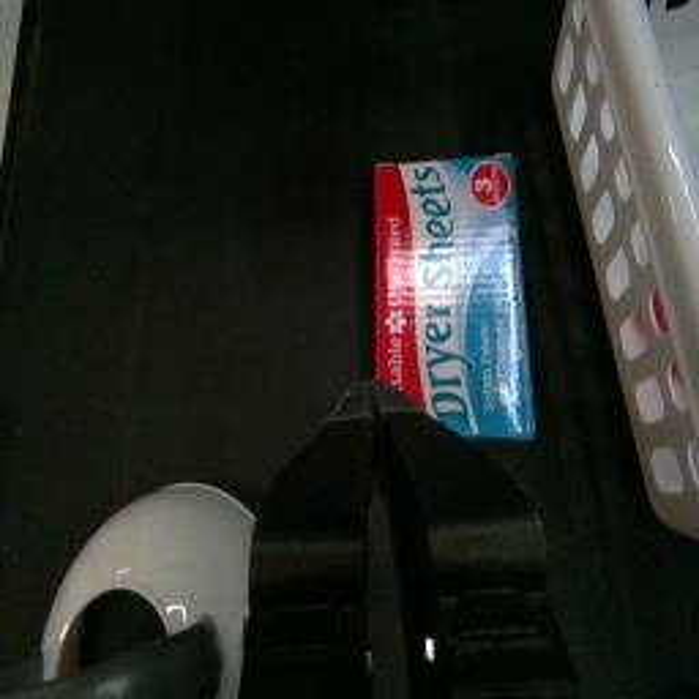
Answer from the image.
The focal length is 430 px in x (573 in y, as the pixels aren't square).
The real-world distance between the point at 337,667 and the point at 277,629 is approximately 0.01 m.
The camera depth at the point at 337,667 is 0.07 m.
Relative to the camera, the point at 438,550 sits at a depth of 0.07 m.
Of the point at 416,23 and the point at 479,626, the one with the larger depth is the point at 416,23.
